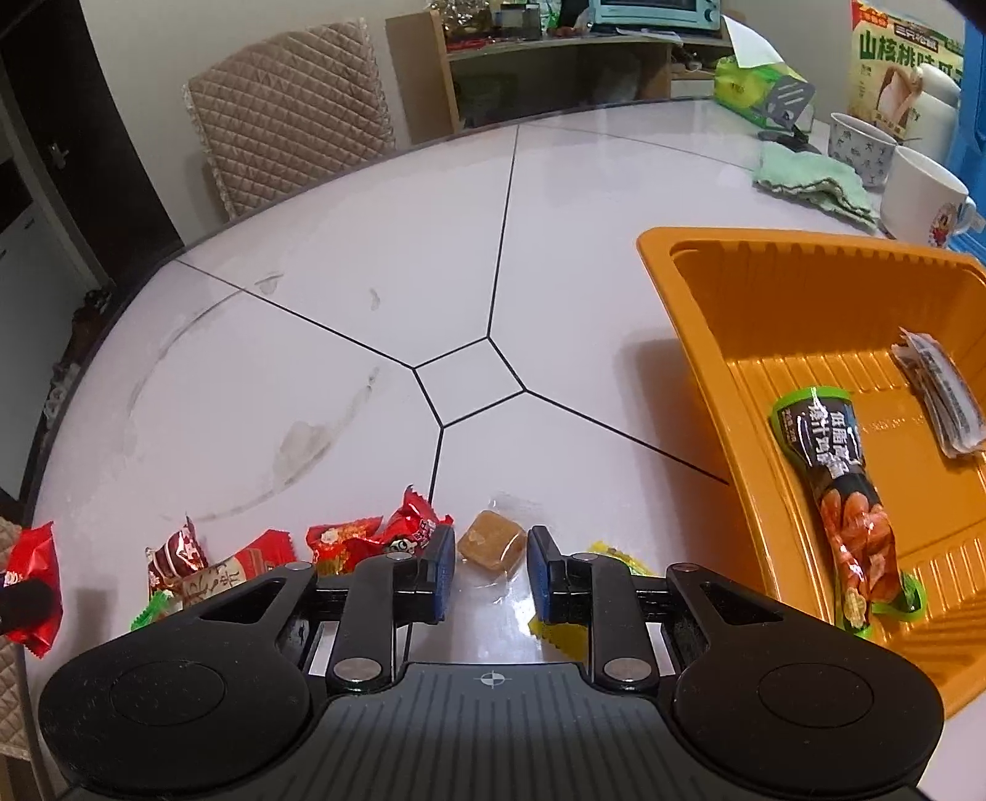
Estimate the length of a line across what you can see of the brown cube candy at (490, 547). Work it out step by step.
Actual size ≈ 2.1 cm
Endpoints: (480, 567), (507, 517)
Apparent size = sqrt((507 - 480)^2 + (567 - 517)^2) = 57 px
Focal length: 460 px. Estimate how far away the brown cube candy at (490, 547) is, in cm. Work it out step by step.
Distance = focal length * actual size / apparent size = 460 * 2.1 / 57 = 16.9 cm
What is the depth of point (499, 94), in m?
1.10
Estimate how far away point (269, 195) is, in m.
0.88
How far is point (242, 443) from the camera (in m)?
0.23
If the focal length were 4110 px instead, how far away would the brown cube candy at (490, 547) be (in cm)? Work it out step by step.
Distance = focal length * actual size / apparent size = 4110 * 2.1 / 57 = 151.4 cm
